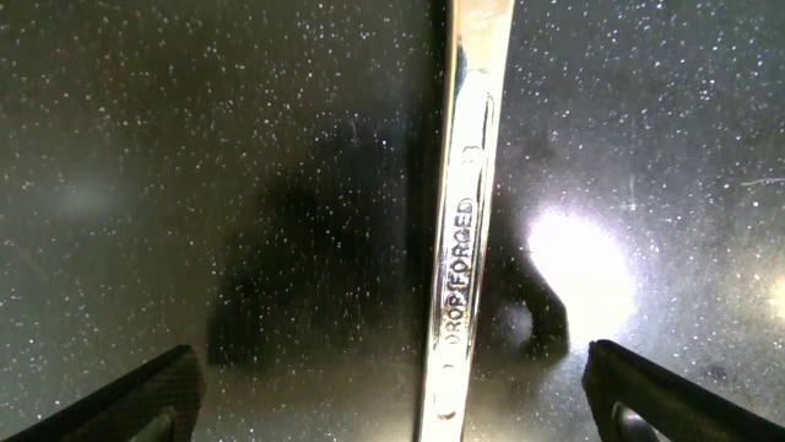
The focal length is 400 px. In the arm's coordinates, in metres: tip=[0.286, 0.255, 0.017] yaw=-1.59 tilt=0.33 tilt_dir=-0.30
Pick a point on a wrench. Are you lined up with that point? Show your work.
Wrench: at (460, 246)
Where the gripper would land: (384, 352)
Offset right in the picture ≈ 0.018 m
Offset up in the picture ≈ 0.030 m
Picture right, in the arm's axes = (cos(yaw), sin(yaw)) = (cos(-1.59), sin(-1.59)) = (-0.019, -1.000)
Picture up, in the arm's axes = (-sin(yaw), cos(yaw)) = (1.000, -0.019)
Move = offset right × picture right + offset up × picture up = 0.018 × (-0.019, -1.000) + 0.030 × (1.000, -0.019) = (0.030, -0.019) m
New position = tip + move = (0.286, 0.255) + (0.030, -0.019) = (0.316, 0.236) m
Distance to move = √(0.030² + (-0.019)²) = 0.036 m
Lined up (within 0.02 m)? 0.036 ≥ 0.02, so no
